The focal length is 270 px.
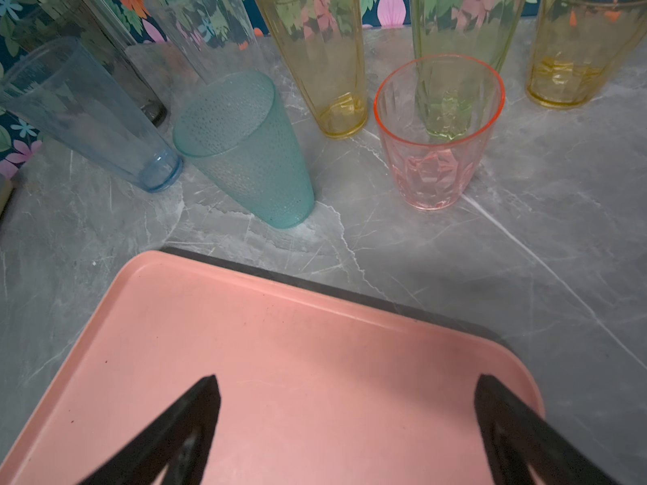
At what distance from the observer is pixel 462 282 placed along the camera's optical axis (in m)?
0.21

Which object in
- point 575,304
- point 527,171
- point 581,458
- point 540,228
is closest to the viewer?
point 581,458

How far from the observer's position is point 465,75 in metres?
0.19

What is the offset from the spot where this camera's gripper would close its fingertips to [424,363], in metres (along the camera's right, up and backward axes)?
(0.066, -0.033, -0.096)

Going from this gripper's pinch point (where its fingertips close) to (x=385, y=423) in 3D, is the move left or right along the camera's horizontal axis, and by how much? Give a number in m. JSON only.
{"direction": "right", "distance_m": 0.036}

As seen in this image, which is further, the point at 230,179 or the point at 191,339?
the point at 191,339

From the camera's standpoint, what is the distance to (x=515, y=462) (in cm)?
7.3

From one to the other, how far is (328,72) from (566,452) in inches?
10.30

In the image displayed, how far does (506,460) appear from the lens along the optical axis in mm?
77

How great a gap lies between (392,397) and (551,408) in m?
0.10

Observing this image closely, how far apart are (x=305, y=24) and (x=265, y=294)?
8.14 inches

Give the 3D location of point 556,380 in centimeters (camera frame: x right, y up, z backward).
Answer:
(15.0, -8.4, -16.7)

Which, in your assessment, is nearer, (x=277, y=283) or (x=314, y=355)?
(x=314, y=355)

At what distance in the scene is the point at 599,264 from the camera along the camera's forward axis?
0.18 metres

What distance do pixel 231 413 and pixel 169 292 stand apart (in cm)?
13.1

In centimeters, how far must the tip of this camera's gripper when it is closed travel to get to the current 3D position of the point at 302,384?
13.1

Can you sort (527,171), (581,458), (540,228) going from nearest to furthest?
(581,458)
(540,228)
(527,171)

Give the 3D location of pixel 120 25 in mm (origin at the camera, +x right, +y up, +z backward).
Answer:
(-435, 439, -613)

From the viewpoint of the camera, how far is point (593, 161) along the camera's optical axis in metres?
0.21

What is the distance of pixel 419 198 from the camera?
0.722 ft

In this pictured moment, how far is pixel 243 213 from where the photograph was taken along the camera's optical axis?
1.008ft

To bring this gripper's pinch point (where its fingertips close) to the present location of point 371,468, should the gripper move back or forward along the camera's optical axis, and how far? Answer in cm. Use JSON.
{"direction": "forward", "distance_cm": 8.3}

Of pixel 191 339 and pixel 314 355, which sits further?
pixel 191 339

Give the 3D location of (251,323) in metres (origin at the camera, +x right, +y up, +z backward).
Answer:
(-0.061, -0.066, -0.246)

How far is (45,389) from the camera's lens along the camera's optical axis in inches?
11.30

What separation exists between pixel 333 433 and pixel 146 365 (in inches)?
7.10

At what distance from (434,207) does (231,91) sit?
19.0 centimetres
